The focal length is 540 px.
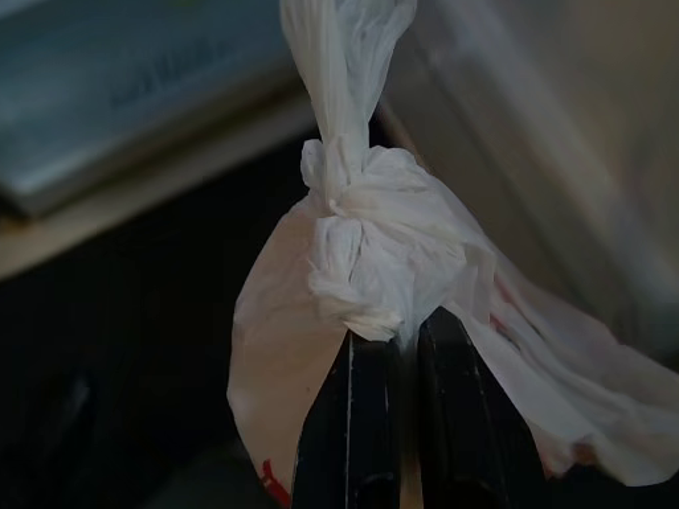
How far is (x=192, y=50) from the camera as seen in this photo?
705 millimetres

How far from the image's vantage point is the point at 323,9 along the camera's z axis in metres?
0.108

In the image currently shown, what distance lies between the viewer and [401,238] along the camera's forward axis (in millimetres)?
102

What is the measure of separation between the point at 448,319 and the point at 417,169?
4.0 centimetres

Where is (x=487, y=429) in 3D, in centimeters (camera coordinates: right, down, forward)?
(2.0, 2.3, 7.1)

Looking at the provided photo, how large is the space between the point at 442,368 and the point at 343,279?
0.021 metres

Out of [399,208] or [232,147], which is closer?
[399,208]

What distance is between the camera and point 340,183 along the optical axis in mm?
106

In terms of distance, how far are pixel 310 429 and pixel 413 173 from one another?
63 mm

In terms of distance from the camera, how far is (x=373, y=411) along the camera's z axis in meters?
0.072

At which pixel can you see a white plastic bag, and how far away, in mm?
[377, 251], 96 mm

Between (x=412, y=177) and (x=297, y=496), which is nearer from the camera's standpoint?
(x=297, y=496)

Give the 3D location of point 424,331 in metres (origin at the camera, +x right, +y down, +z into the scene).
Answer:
(0.014, 0.012, 0.088)

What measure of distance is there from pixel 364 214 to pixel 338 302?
25 millimetres

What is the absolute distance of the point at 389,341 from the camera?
0.277ft

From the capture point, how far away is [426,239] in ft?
0.344

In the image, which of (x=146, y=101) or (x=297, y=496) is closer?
(x=297, y=496)

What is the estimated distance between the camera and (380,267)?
0.093m
